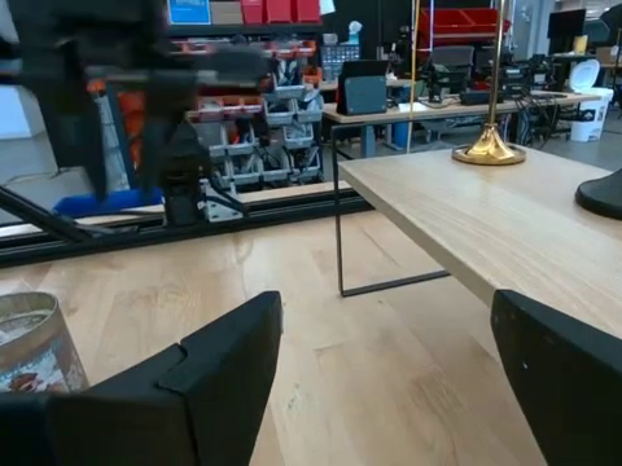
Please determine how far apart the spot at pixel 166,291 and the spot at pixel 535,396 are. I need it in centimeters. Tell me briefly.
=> Approximately 46.8 cm.
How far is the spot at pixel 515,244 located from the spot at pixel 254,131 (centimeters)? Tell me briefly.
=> About 222.2 cm, straight-line.
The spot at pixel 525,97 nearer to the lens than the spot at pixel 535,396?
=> no
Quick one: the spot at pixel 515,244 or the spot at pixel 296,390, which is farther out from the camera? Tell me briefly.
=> The spot at pixel 296,390, I'd say.
